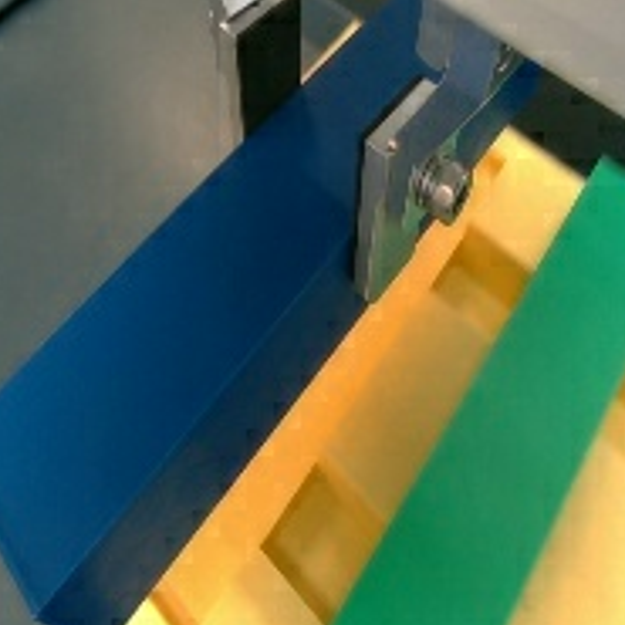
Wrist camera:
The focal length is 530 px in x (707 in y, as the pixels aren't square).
Checking point (586,613) against point (173,224), the farther from the camera turns out to be point (586,613).
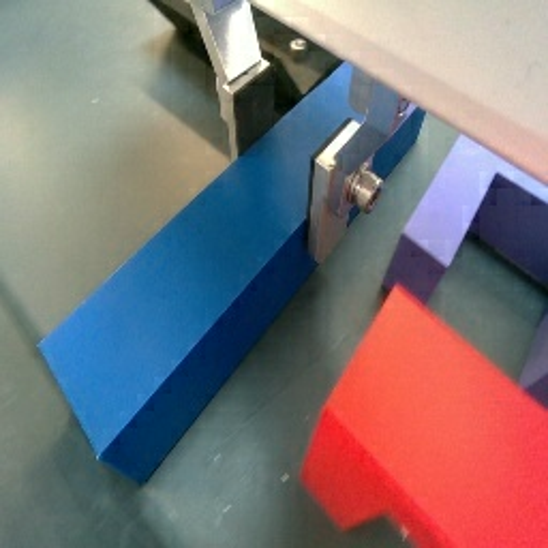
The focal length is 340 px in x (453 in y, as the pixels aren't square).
Checking point (433,459) against point (373,183), the farther from the camera turns out to be point (373,183).
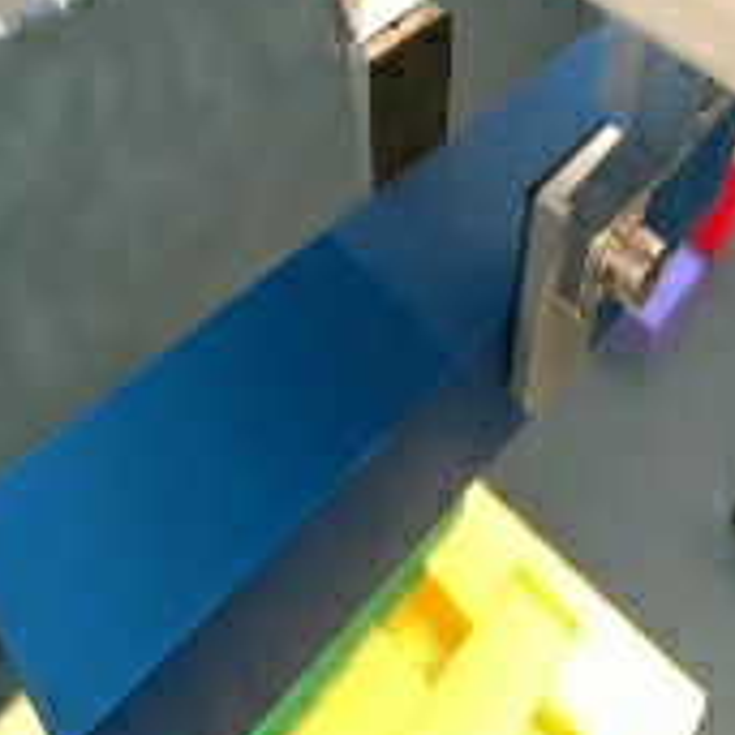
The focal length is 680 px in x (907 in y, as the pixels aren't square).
Checking point (565,260) against point (728,470), the farther from the camera turns out to be point (728,470).
